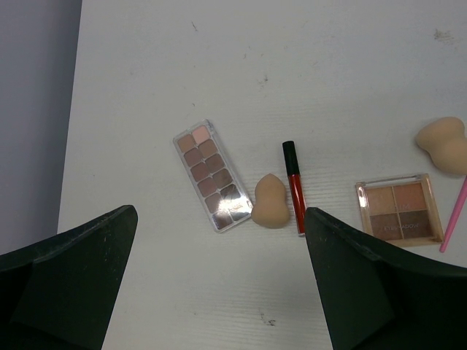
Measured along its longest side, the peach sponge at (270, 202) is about 2.2 inches.
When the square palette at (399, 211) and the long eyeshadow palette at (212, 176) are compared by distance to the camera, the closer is the square palette.
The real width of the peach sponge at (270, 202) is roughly 1.3 inches.
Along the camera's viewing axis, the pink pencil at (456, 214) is 10.5 inches out.
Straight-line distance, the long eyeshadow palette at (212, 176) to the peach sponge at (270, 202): 3.2 inches.
